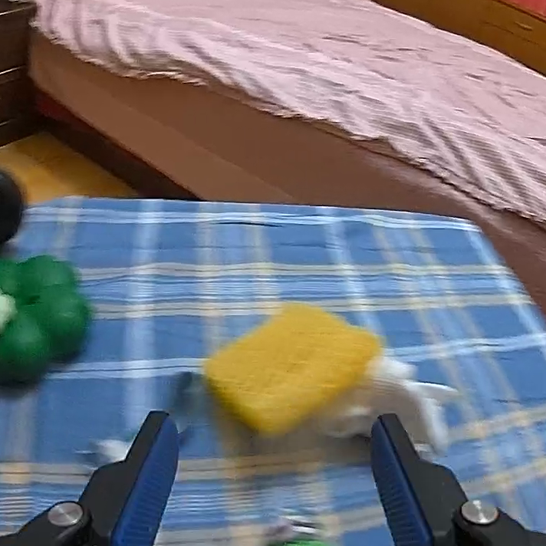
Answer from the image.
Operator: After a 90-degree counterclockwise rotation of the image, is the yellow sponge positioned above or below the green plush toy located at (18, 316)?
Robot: Above.
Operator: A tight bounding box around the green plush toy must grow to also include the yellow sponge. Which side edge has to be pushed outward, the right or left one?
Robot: Right.
